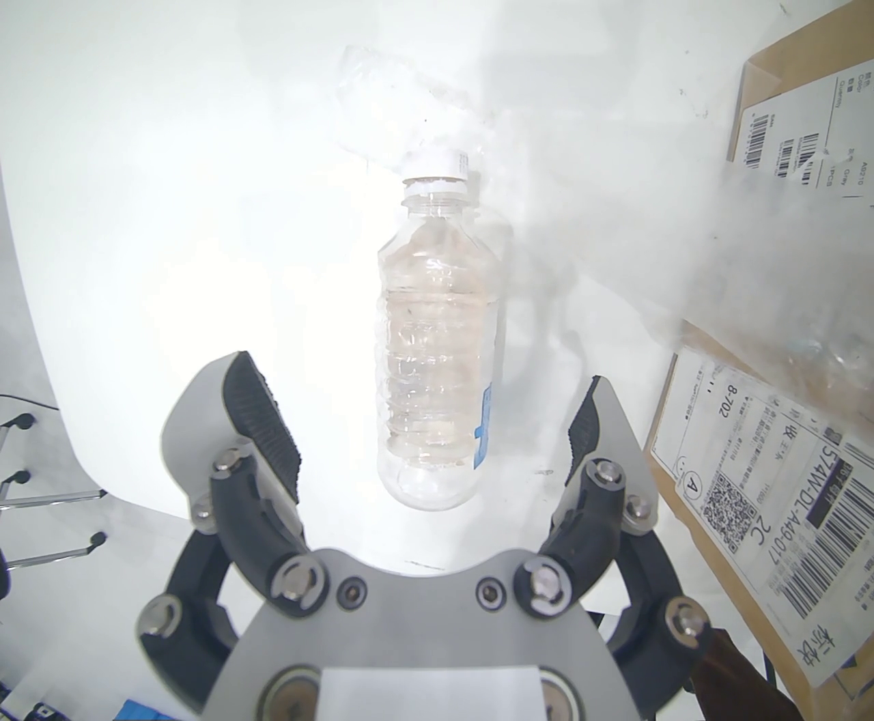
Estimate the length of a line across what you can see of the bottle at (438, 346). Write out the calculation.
True size ≈ 17.5 cm
Edge pixels: (437, 510), (440, 149)
Size in pixels = √((440 − 437)² + (510 − 149)²) = 361 px
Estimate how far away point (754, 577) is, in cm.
12.1
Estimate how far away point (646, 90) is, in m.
0.15
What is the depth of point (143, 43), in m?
0.16
